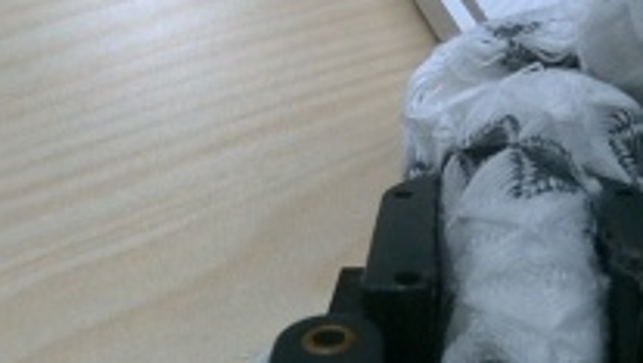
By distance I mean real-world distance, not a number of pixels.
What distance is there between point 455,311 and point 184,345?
0.09 meters

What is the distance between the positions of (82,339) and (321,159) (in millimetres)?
70

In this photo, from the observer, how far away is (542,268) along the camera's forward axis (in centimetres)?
7.8

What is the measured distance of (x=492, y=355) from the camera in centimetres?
7.2

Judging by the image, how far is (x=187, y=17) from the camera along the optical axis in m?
0.23

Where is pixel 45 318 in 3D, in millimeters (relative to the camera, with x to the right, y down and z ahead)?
(-60, 30, 163)

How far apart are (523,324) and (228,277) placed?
101 mm

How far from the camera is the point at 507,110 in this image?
0.10 m

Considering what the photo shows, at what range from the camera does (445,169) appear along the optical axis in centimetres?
10.0

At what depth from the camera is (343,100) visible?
0.20 meters

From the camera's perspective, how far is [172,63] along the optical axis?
212 millimetres

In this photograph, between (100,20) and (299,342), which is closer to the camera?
(299,342)

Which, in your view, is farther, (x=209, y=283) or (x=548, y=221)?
(x=209, y=283)

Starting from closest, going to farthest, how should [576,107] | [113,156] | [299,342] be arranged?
[299,342] < [576,107] < [113,156]

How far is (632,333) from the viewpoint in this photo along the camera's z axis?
0.07 m

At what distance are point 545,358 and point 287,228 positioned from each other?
0.11 m

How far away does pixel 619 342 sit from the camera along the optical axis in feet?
0.25

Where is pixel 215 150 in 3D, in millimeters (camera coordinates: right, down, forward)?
(-27, -8, 189)

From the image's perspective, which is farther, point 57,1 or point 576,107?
point 57,1

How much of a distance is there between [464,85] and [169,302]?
86 mm

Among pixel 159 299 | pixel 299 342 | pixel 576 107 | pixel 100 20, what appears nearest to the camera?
pixel 299 342

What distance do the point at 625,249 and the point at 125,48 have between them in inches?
6.98

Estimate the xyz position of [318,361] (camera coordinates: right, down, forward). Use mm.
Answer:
(0, 18, 68)
